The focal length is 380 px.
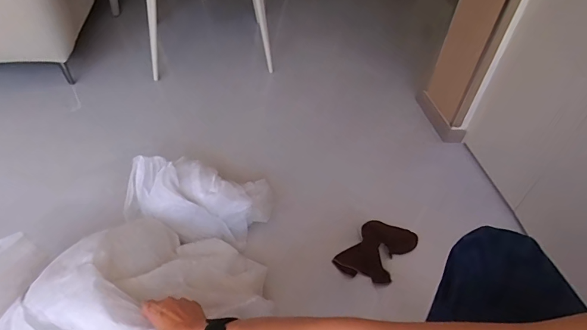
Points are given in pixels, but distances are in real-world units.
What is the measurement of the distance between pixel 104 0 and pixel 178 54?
0.401 metres

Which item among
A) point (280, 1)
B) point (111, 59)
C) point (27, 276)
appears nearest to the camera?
point (27, 276)

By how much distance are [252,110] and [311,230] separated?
94.3cm

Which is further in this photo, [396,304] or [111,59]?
[111,59]

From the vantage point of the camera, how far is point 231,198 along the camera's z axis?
3.093 feet

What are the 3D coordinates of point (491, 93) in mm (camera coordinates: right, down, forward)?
(604, -219, 1151)

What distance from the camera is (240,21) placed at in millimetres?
1844

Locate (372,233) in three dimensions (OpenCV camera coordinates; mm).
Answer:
(218, 187, 1037)

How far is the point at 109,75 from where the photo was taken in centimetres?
170.8

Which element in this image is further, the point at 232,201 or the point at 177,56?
the point at 177,56

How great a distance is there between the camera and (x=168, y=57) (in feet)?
6.032

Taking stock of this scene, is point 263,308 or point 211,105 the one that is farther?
point 211,105

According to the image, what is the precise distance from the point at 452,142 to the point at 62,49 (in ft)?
4.757

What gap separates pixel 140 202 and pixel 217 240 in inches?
8.58

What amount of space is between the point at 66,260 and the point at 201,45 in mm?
1397

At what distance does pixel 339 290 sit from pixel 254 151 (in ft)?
3.191

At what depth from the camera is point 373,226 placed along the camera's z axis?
1.051 metres

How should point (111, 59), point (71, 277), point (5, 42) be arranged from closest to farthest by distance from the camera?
point (71, 277), point (5, 42), point (111, 59)

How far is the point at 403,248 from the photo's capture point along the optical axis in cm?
100.8

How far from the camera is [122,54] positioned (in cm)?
177.8

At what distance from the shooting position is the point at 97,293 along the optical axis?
0.633 m

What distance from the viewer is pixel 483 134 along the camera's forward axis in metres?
1.318

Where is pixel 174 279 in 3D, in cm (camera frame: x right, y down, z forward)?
(-23.7, 22.8, 75.2)
